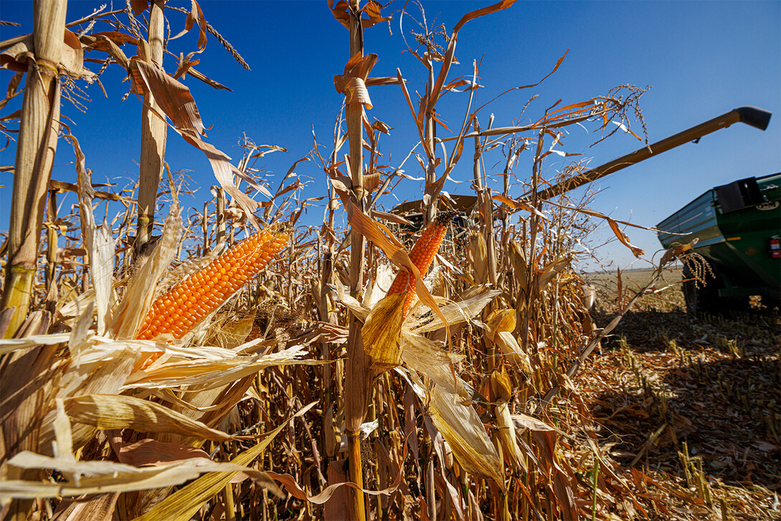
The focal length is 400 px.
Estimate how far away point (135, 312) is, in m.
0.332
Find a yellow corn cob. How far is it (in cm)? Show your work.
Position in the image: (211, 284)
Edge pixels: (136, 337), (284, 231)
Span in the image = √((284 - 136)² + (337 - 231)²) = 182 px
Real span ≈ 17.0 cm
Distance = focal length × real span / span in the image = 400 × 17.0 / 182 = 37.4 cm
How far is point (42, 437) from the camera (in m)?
0.262
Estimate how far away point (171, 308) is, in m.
0.365
